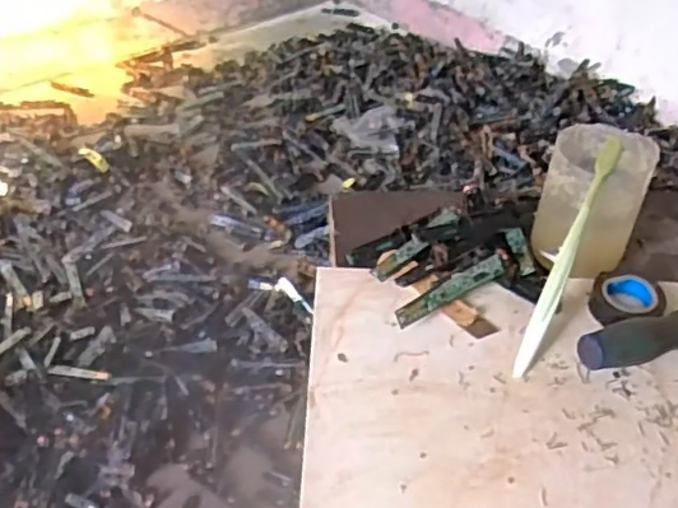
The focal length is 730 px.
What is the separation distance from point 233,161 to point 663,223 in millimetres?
875

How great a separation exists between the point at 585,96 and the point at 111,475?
1096 mm

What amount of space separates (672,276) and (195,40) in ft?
4.372

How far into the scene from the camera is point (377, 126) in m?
1.456

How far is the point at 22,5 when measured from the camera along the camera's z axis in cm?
141.8

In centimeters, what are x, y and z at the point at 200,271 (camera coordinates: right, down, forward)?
(-21.8, 2.8, 114.3)

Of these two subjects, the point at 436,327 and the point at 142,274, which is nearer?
the point at 436,327

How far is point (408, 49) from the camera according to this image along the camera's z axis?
1610 mm

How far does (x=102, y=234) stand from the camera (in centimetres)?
119.3

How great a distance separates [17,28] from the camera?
56.65 inches

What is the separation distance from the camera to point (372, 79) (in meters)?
1.555

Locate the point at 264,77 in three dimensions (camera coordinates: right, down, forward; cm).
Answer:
(-16.0, -38.0, 155.5)

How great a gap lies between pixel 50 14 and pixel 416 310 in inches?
49.43

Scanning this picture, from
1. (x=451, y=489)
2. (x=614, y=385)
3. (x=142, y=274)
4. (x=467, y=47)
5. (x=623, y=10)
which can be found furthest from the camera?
(x=467, y=47)

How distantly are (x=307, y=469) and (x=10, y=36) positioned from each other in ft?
4.311

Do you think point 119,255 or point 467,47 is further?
point 467,47

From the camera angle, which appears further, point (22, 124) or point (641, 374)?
point (22, 124)

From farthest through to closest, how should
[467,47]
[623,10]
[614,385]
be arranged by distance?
[467,47], [623,10], [614,385]

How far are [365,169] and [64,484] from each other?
767 mm

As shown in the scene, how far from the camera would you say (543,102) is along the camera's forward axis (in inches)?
56.58

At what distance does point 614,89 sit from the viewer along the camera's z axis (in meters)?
1.407

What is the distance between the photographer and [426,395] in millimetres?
480

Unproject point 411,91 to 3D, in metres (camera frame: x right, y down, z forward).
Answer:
(0.151, -0.342, 1.520)
